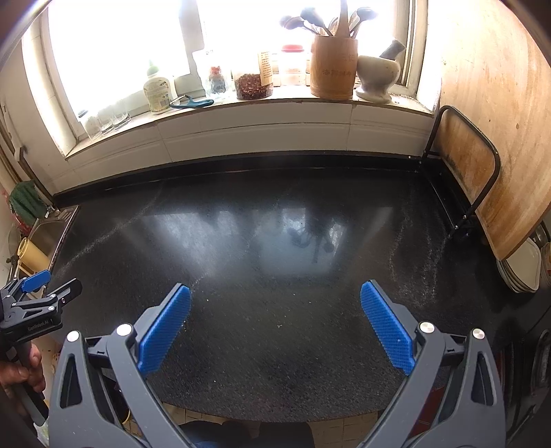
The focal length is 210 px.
**i need the depth for the surface at (203, 360)
(Unit: millimeters)**
263 mm

**What is the depth value of the surface at (208, 332) in millimeters?**
290 mm

**Which is at less depth: the surface at (339, 358) or the surface at (180, 66)?**
the surface at (339, 358)

